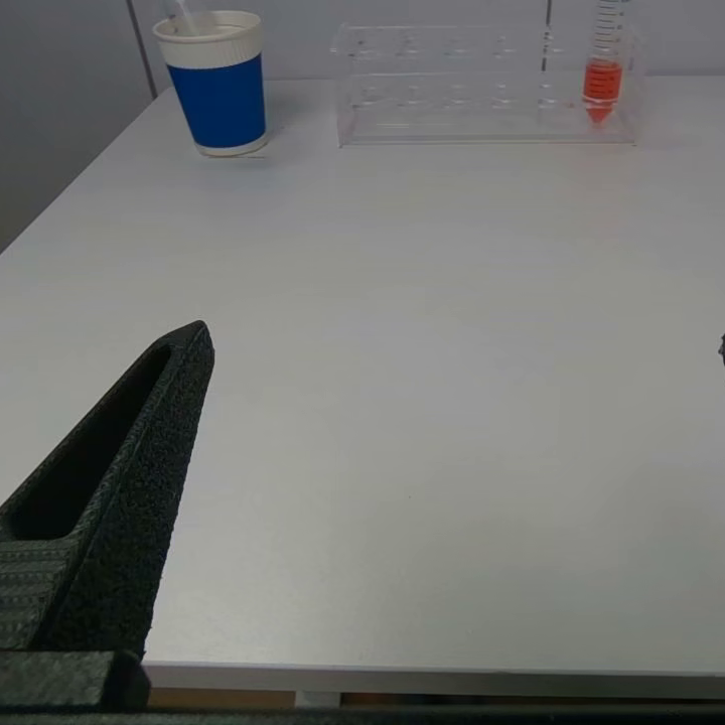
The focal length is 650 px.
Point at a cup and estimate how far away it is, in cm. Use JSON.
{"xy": [211, 38], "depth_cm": 46.2}
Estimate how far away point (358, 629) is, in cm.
21.9
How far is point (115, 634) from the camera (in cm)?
8.0
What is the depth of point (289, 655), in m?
0.214
